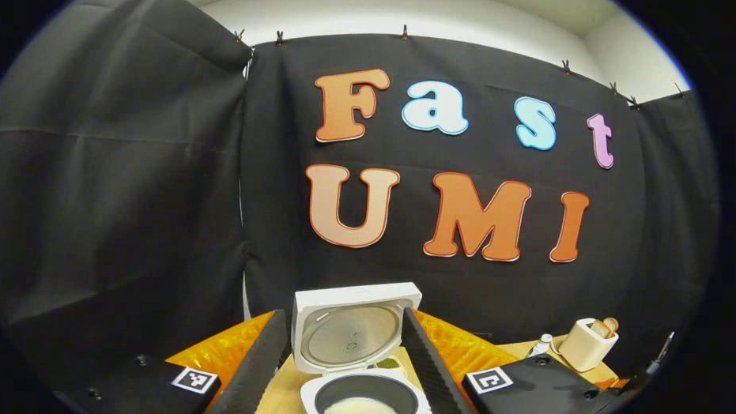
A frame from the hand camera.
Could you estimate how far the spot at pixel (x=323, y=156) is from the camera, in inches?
Around 34.3 in.
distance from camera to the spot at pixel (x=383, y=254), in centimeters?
The depth is 84.9 cm.
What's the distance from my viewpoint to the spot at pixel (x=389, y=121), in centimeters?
I'd estimate 84.0 cm.
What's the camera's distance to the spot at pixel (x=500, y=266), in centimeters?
80.6 cm or so.
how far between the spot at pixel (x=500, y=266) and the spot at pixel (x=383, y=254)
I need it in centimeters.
About 43.3 cm apart.
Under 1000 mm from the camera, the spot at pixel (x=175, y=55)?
Yes
